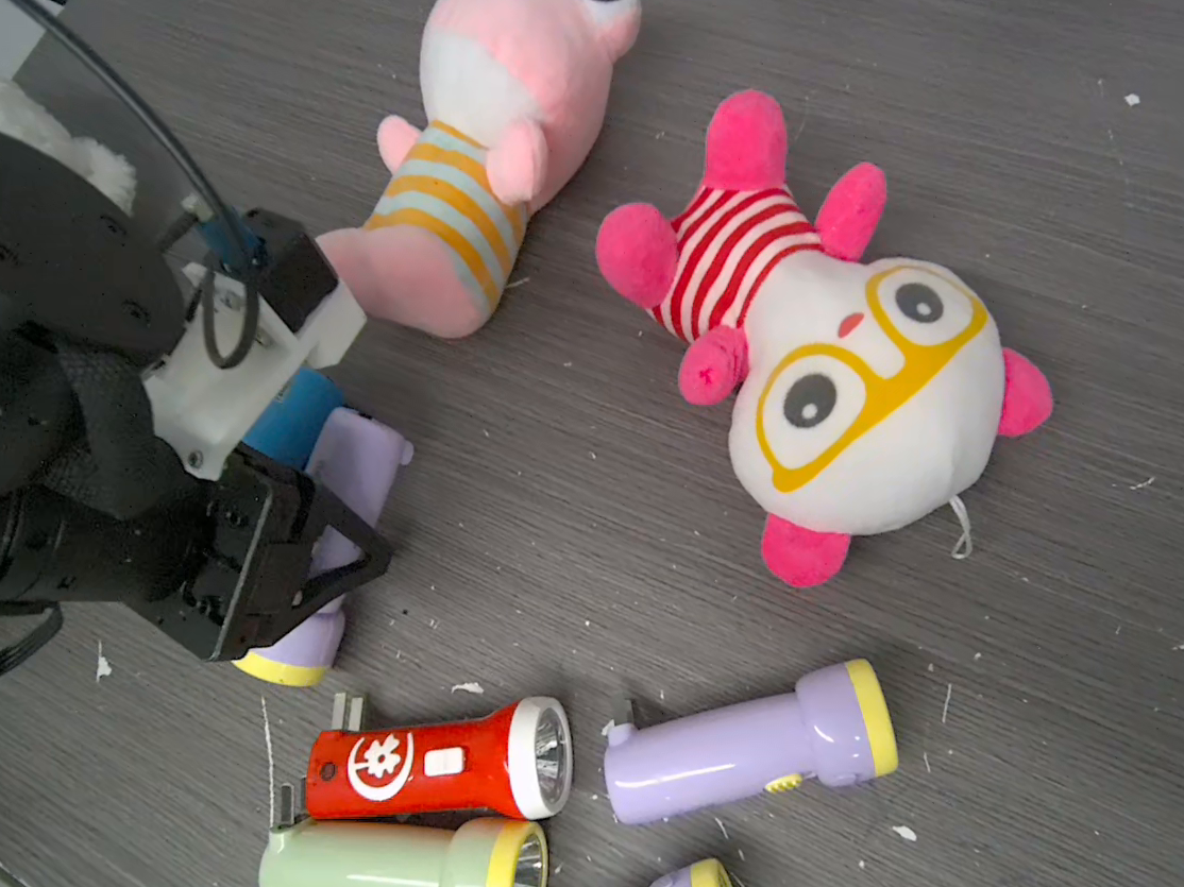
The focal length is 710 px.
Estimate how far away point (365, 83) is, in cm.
46.4
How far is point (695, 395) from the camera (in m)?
0.319
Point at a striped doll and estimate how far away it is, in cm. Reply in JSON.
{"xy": [855, 352], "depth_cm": 28.0}
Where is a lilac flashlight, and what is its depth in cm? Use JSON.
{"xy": [358, 454], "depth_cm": 34.0}
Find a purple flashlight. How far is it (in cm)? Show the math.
Location: (755, 746)
Opposite edges: (606, 785), (887, 712)
Size in the image = sqrt((887 - 606)^2 + (785 - 712)^2) = 290 px
Real size: about 11.8 cm
Distance from the camera = focal length * real size / size in the image = 710 * 11.8 / 290 = 28.9 cm
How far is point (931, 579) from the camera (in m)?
0.334
